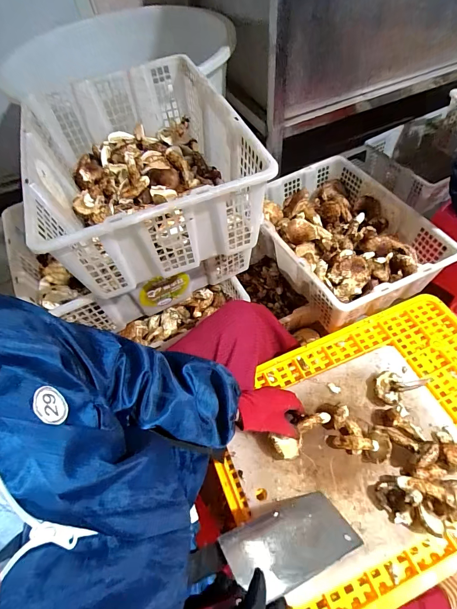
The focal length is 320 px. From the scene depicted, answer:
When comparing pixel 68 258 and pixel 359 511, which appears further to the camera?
pixel 359 511

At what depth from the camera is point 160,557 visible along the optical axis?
0.892ft

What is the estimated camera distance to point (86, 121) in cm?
73.3

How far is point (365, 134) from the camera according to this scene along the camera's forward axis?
5.002 ft

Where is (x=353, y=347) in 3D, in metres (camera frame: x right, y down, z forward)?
(0.262, 0.089, 0.670)

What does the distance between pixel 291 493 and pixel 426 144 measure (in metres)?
1.447

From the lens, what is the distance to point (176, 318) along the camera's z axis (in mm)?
777

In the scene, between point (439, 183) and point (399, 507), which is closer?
point (399, 507)

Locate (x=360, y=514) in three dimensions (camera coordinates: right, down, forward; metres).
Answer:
(0.209, 0.332, 0.506)

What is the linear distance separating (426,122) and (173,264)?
134.2cm

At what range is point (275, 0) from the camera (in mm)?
793

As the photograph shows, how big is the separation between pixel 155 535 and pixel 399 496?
0.386m

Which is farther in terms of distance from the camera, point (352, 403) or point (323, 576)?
point (352, 403)

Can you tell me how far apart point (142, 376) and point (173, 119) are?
25.73 inches

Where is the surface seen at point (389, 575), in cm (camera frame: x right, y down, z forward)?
(23.6, 39.7, 47.0)

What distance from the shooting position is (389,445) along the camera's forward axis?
51.5 cm

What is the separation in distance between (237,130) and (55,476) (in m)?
0.517

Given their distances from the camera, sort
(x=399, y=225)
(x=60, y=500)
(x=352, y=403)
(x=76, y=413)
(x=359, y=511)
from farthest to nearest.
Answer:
(x=399, y=225) > (x=352, y=403) > (x=359, y=511) > (x=76, y=413) > (x=60, y=500)

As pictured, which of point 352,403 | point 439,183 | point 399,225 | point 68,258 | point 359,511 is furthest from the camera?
point 439,183

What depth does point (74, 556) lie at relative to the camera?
212 mm

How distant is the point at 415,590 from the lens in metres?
0.461

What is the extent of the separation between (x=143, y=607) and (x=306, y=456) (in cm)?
37.7

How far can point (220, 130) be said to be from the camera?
0.725 metres
